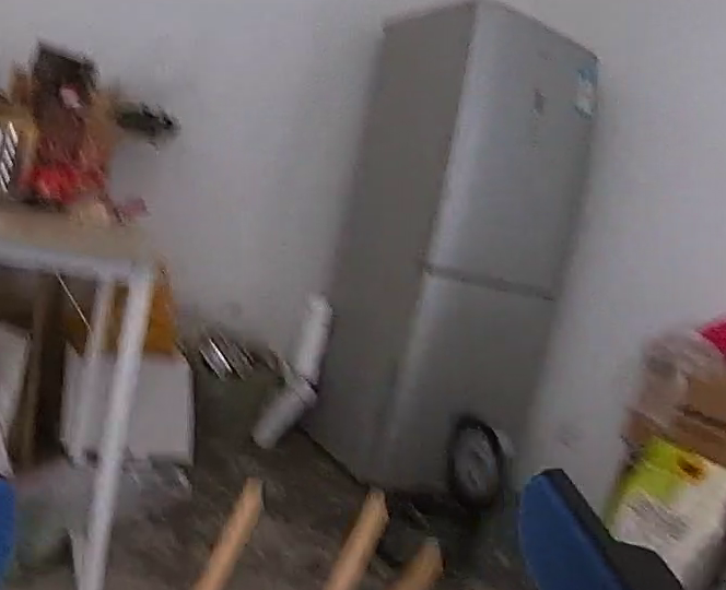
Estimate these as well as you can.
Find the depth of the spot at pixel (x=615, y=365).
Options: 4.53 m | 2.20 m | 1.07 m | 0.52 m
2.20 m
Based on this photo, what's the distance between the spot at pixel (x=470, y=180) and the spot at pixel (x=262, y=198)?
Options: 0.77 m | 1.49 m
0.77 m
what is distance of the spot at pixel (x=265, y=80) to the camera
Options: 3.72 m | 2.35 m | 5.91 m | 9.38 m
2.35 m
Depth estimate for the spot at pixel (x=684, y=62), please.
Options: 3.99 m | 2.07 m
2.07 m
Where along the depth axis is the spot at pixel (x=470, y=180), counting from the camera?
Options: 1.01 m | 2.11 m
2.11 m
